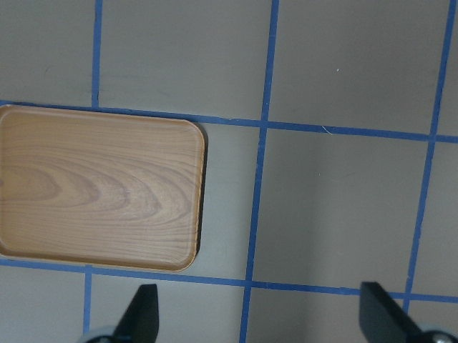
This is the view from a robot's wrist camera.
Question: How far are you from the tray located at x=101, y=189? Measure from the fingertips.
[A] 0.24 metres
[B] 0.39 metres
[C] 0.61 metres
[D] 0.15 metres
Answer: [B] 0.39 metres

